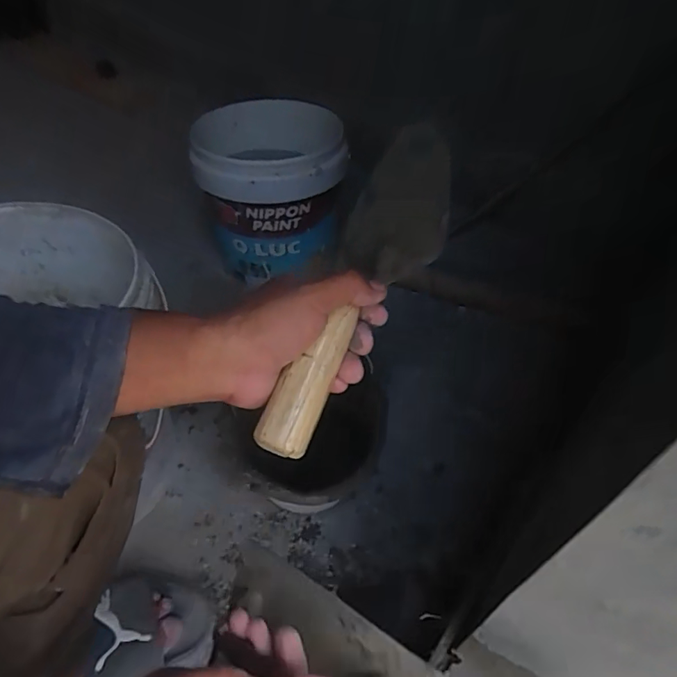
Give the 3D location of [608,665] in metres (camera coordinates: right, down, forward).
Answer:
(0.153, 0.185, 0.276)

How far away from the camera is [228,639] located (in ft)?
1.078

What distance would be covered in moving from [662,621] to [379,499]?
1.714 ft

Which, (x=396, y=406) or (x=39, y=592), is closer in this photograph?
(x=39, y=592)

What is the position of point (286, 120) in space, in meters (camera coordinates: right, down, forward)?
(-0.096, -0.402, 0.901)

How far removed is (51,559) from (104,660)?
313 millimetres

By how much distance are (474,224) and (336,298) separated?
924 millimetres

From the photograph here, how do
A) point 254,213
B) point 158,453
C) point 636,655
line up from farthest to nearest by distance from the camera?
point 254,213
point 158,453
point 636,655

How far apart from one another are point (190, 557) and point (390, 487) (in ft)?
1.000

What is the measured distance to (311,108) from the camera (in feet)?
3.106

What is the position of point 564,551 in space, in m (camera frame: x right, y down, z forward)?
(0.118, 0.112, 0.256)

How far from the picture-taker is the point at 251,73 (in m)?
1.127

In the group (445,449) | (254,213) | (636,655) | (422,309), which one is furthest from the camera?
(422,309)

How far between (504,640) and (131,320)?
0.342m

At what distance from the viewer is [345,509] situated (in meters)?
0.725

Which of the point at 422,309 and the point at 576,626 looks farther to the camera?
the point at 422,309

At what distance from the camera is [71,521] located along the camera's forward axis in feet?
1.054

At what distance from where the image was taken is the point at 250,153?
0.817 metres

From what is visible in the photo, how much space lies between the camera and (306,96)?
0.943 metres

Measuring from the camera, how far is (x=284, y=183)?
0.840m

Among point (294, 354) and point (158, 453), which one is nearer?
point (294, 354)

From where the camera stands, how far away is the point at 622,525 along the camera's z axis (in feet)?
0.717

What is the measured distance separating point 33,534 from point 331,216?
0.703 metres
